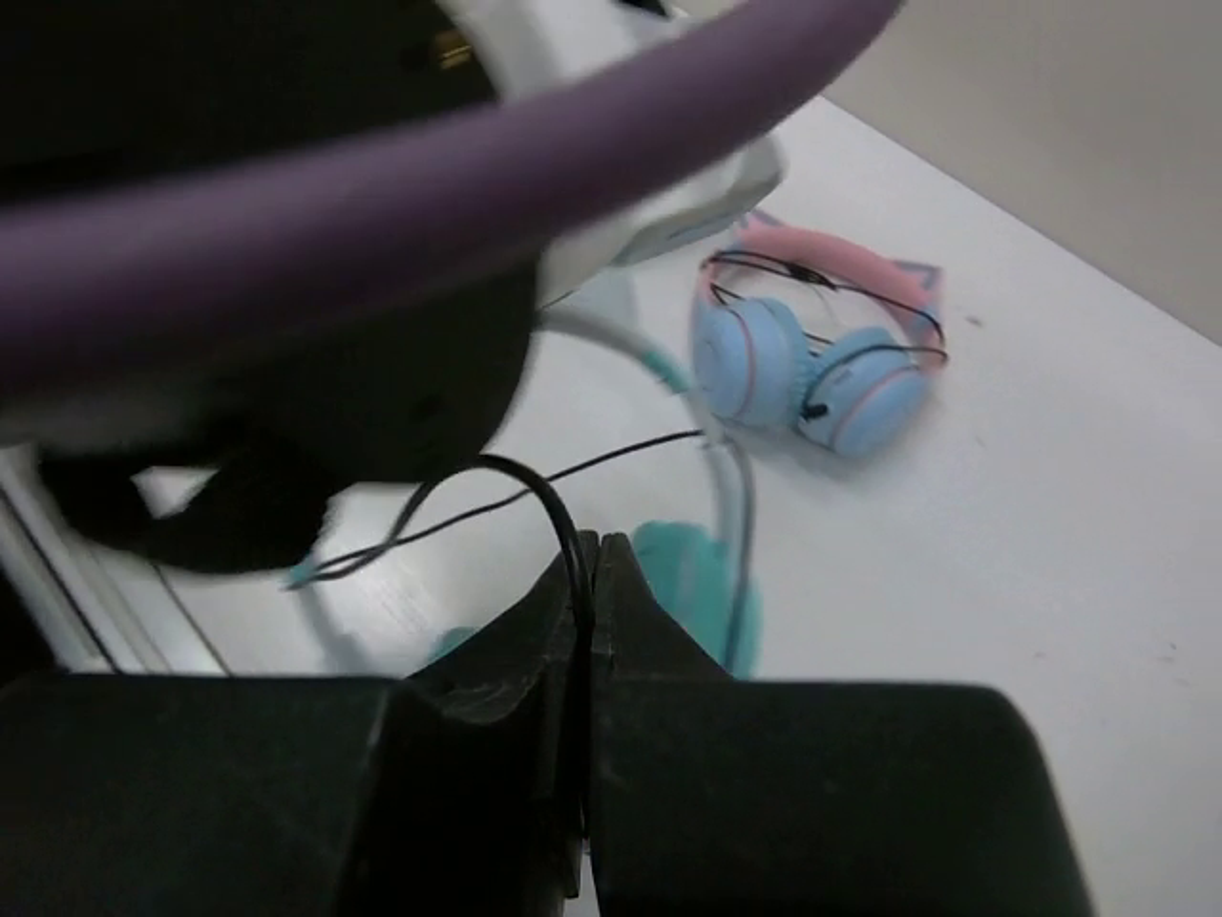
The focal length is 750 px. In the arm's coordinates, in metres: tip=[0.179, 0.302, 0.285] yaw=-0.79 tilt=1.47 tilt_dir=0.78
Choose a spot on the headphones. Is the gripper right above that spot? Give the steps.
Headphones: at (850, 392)
Spot straight below the gripper: (576, 795)
Offset right in the picture: about 0.150 m
Offset up in the picture: about 0.211 m
Picture right, in the arm's axes = (cos(yaw), sin(yaw)) = (cos(-0.79), sin(-0.79)) = (0.704, -0.710)
Picture up, in the arm's axes = (-sin(yaw), cos(yaw)) = (0.710, 0.704)
Move = offset right * picture right + offset up * picture up = 0.150 * (0.704, -0.710) + 0.211 * (0.710, 0.704) = (0.255, 0.042) m
New position = tip + move = (0.179, 0.302) + (0.255, 0.042) = (0.434, 0.344) m
Distance to move = sqrt(0.255^2 + 0.042^2) = 0.258 m
Lined up (within 0.02 m)? 0.258 >= 0.02, so no
